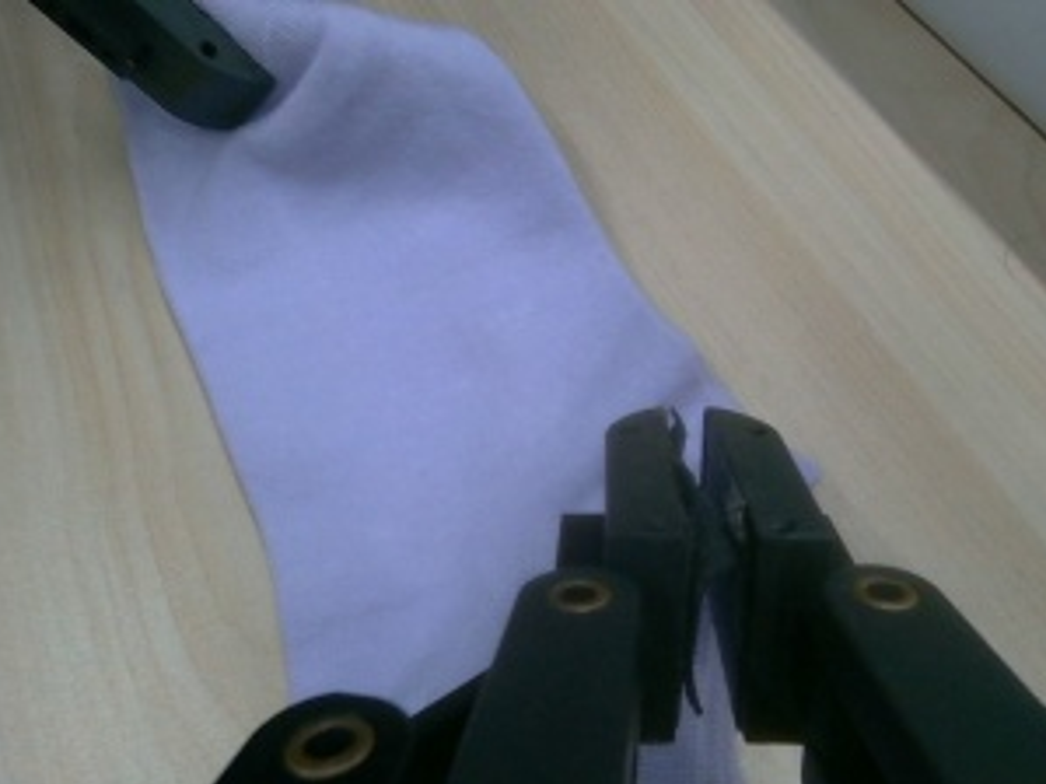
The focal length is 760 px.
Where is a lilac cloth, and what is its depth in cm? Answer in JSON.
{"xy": [428, 337], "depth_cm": 14.7}
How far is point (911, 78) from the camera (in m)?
0.190
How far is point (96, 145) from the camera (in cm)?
17.3
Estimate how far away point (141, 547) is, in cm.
13.5
